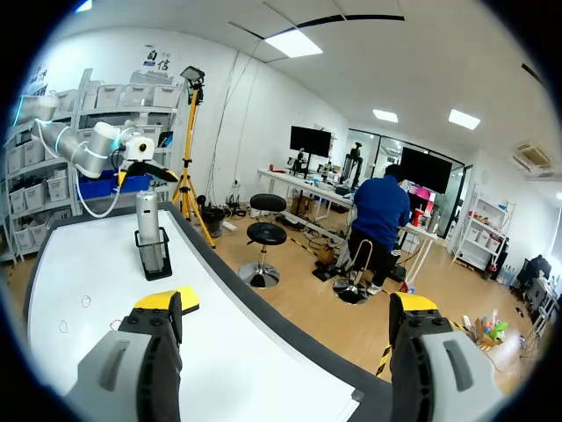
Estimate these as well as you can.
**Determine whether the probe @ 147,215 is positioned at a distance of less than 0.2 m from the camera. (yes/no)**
no

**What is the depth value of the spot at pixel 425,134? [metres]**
approximately 3.56 m

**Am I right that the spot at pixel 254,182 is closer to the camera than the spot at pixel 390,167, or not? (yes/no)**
no

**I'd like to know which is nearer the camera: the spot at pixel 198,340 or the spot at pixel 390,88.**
the spot at pixel 198,340

